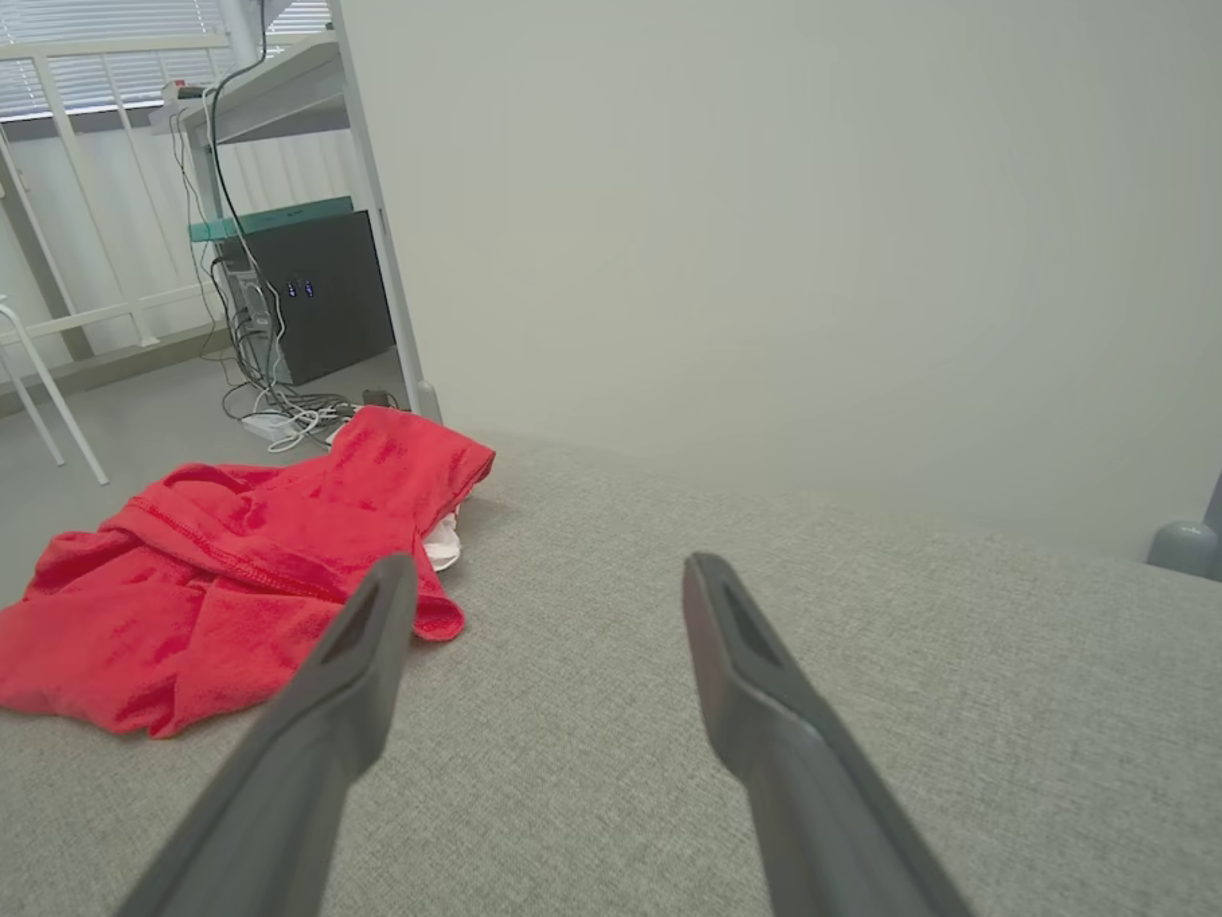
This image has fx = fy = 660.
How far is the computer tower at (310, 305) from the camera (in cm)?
174.6
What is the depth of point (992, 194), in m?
0.488
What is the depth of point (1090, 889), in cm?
15.0
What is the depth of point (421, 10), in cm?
77.3
